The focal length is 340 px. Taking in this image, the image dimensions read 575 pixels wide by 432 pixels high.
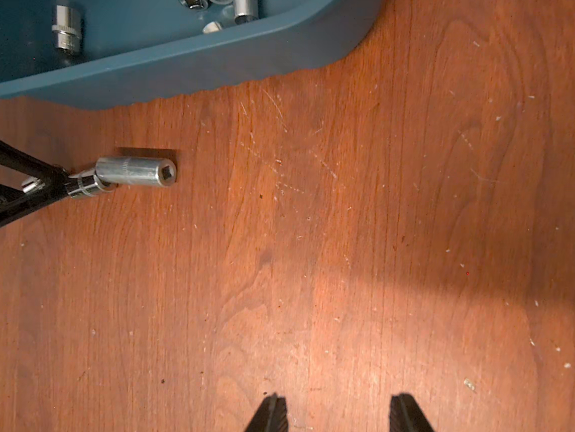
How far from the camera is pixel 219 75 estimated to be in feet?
0.61

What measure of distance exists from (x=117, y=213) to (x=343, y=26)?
18.7 centimetres

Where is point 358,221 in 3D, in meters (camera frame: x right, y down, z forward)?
(0.040, 0.003, 0.183)

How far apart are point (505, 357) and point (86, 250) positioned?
0.894 ft

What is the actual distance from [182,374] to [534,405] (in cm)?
20.5

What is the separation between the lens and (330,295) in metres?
0.19

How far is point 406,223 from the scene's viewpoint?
0.17 m

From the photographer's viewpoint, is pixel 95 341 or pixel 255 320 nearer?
pixel 255 320

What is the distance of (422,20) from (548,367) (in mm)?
175

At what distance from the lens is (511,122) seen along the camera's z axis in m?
0.15

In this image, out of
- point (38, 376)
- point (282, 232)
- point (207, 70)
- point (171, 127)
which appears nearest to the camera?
point (207, 70)

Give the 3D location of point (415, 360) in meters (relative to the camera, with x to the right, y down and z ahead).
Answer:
(0.068, 0.072, 0.169)

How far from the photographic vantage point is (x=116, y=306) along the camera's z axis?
251 millimetres

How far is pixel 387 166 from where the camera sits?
17.6 cm

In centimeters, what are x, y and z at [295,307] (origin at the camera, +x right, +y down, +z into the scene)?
(0.6, 4.9, 19.8)

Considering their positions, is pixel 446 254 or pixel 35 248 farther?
pixel 35 248

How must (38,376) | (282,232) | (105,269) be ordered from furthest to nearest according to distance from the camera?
(38,376) > (105,269) > (282,232)

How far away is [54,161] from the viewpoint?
0.27 metres

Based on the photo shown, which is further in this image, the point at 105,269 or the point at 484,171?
the point at 105,269

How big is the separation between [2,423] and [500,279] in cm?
36.8

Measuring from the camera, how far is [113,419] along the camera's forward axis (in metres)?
0.25

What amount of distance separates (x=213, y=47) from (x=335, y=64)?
0.07 metres

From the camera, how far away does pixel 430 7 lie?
16.8 centimetres
